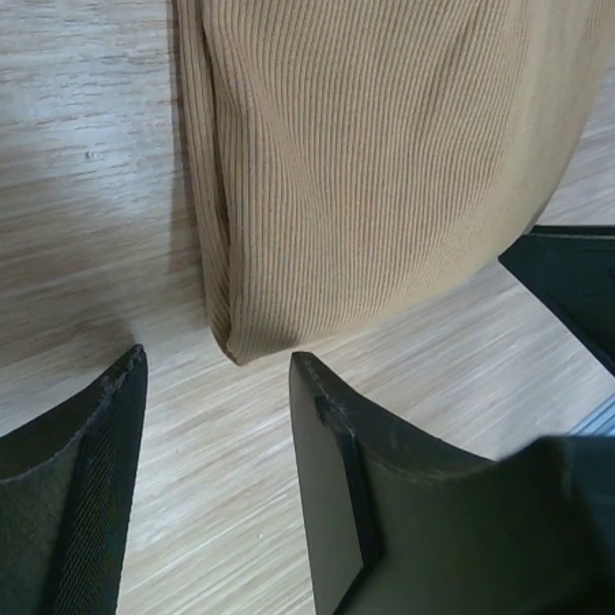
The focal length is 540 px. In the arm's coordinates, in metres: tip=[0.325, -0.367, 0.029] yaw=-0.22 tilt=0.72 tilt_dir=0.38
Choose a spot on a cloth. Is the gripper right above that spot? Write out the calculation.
Cloth: pixel (385, 111)
Spot straight below the gripper: (217, 353)
Gap right in the picture: about 0.043 m
Gap up in the picture: about 0.064 m
Picture right, in the arm's axes = (cos(yaw), sin(yaw)) = (cos(-0.22), sin(-0.22)) = (0.976, -0.218)
Picture up, in the arm's axes = (-sin(yaw), cos(yaw)) = (0.218, 0.976)
Move = gap right * picture right + gap up * picture up = 0.043 * (0.976, -0.218) + 0.064 * (0.218, 0.976) = (0.056, 0.053) m
Goal = tip + move = (0.325, -0.367) + (0.056, 0.053) = (0.381, -0.314) m
Distance to move = sqrt(0.056^2 + 0.053^2) = 0.077 m
Lined up (within 0.02 m)? 0.077 >= 0.02, so no
